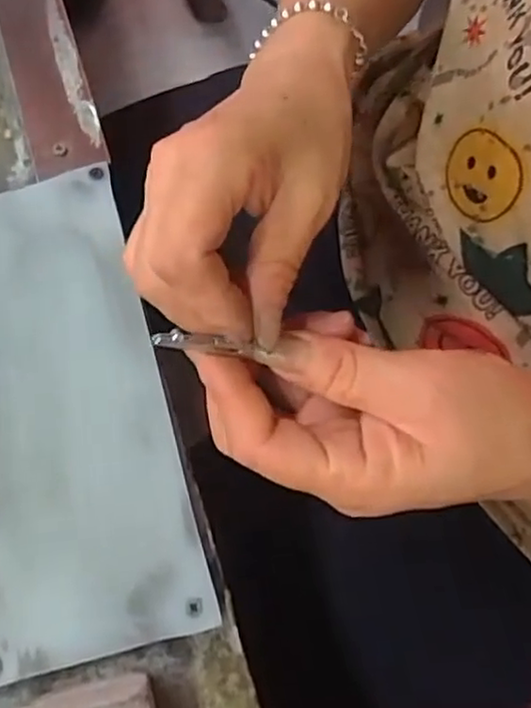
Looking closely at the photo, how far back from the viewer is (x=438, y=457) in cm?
24.4

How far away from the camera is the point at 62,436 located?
28.6 centimetres

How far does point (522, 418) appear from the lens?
0.25 m

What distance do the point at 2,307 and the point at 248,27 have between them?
0.88 m

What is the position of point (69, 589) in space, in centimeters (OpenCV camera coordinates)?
(-7.8, 8.6, 27.6)

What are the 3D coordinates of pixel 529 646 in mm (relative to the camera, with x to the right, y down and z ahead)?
(138, 148, 443)

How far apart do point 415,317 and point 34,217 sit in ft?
0.71

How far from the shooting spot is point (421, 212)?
1.186 feet

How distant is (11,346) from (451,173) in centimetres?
22.2

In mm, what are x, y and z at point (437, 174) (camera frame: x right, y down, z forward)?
(85, -94, 339)

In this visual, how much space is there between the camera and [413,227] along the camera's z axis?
36.9cm

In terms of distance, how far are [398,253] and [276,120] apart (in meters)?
0.17

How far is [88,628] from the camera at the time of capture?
277 millimetres

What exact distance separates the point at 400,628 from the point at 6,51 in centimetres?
39.7

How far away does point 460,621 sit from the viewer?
17.71 inches

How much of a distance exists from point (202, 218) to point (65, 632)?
6.65 inches

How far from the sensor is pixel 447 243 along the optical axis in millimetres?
354

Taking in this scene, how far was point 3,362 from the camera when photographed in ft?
0.93
